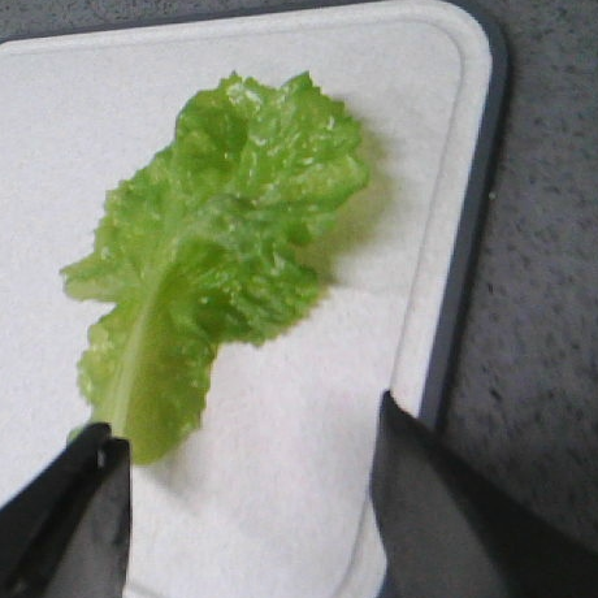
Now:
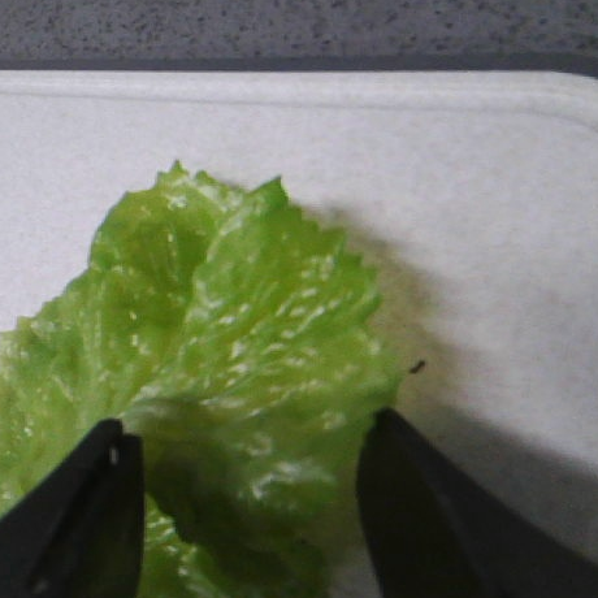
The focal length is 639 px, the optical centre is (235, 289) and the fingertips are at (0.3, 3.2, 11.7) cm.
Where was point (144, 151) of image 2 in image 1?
[171, 72]
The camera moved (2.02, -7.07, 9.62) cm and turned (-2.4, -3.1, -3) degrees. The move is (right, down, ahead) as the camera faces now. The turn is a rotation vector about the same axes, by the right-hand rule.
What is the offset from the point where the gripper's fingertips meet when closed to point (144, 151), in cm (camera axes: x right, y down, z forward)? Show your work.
Same point in image 1: (171, 72)
Lens distortion: small
Without the rotation = (171, 72) rotated by (2.4, 3.1, 3) degrees = (217, 40)
Disparity in y = 40 − 151 = -111 px
Pixels from centre = 40 − 289 = -249 px
Depth = (focal length × move down − pixels from centre × move ahead) / disparity = (639 × (-7.07) − (-249) × 9.62) / (-111) = (-4517.73 − (-2395.38)) / (-111) = -2122.35 / (-111) = 19.1 cm
Right of the camera = (x − centre x) × depth / focal length = (144 − 235) × 19.1 / 639 = -2.7 cm
Down from the camera = (y − centre y) × depth / focal length = (151 − 289) × 19.1 / 639 = -4.1 cm
From the fingertips = (right, down, depth) − fingertips = (-2.7, -4.1, 19.1) − (0.3, 3.2, 11.7) = (-3.0, -7.3, 7.4) cm
If I closed now, would that point be between the fingertips? no
